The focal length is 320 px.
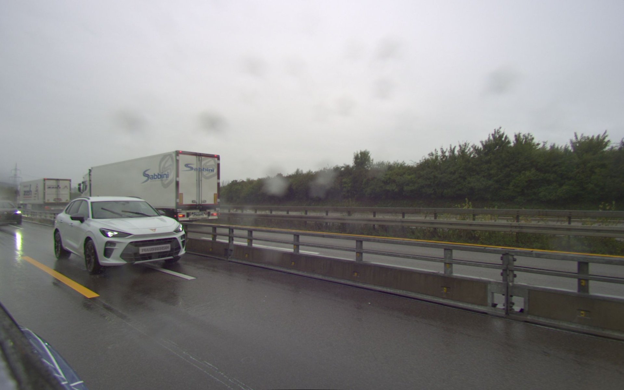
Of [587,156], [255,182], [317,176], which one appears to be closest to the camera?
[587,156]

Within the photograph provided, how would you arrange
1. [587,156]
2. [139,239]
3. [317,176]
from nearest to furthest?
1. [139,239]
2. [587,156]
3. [317,176]

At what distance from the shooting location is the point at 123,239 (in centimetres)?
696

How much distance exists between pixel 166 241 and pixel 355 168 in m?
39.7

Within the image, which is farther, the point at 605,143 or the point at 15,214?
the point at 605,143

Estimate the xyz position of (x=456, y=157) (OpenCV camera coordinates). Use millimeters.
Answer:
(16881, -4044, 36736)

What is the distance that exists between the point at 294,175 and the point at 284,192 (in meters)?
5.17

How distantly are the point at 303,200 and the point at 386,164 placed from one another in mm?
14074

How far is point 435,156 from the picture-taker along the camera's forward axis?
37.2 metres

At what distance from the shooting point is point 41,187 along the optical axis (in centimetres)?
3771

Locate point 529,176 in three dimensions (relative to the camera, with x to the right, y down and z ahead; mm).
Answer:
(20780, -1604, 30314)

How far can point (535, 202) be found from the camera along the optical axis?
30.3 metres

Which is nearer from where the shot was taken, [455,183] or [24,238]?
[24,238]

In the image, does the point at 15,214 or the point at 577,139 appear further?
the point at 577,139

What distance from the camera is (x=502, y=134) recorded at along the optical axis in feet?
111

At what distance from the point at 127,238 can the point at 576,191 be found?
1359 inches

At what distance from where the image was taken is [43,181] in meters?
37.0

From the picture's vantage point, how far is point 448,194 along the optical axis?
3498 centimetres

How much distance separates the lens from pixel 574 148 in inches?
1184

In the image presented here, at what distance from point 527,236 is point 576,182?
2424cm

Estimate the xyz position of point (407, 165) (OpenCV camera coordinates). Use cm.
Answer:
(1338, -365, 4312)

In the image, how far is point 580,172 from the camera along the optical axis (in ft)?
94.4

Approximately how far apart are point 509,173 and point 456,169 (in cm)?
507
